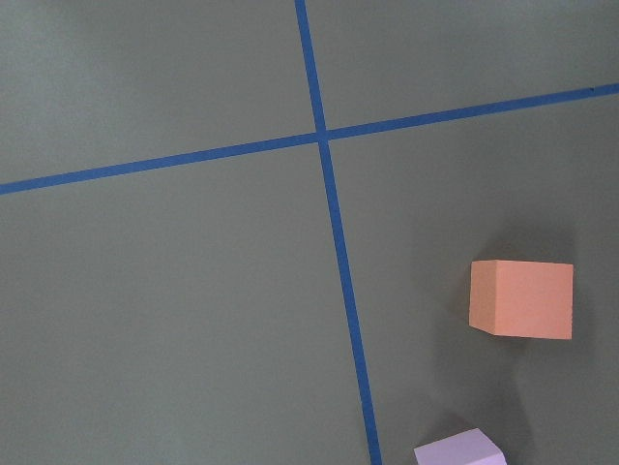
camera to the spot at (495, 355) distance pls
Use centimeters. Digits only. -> 42.0
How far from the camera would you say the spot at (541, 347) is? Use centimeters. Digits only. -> 42.0
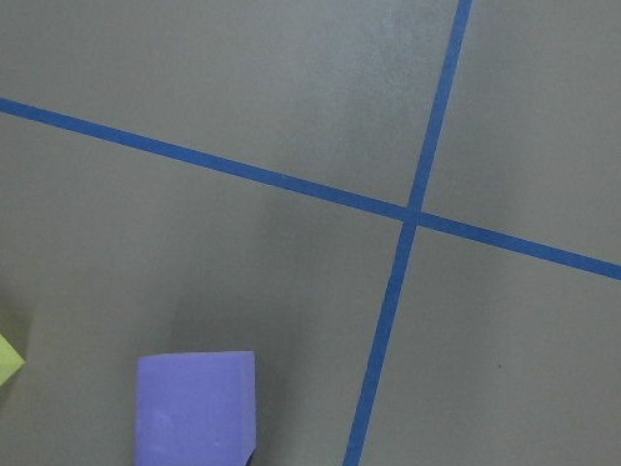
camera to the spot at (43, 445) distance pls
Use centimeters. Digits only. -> 38.5
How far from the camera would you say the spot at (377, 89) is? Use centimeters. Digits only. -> 42.3
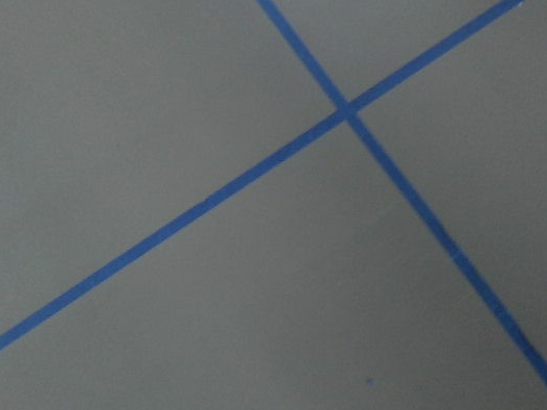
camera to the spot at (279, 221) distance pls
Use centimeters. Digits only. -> 37.0
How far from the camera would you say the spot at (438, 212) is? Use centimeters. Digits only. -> 36.2
